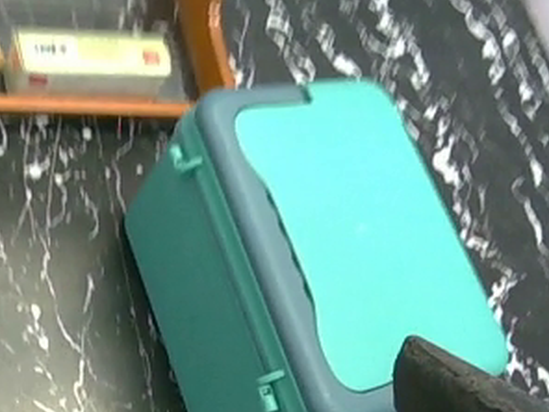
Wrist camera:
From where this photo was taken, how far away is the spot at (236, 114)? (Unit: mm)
427
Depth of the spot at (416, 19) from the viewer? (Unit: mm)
827
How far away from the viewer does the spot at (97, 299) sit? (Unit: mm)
498
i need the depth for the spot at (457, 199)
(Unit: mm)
726
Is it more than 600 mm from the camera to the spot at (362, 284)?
No.
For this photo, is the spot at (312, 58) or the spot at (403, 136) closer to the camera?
spot at (403, 136)
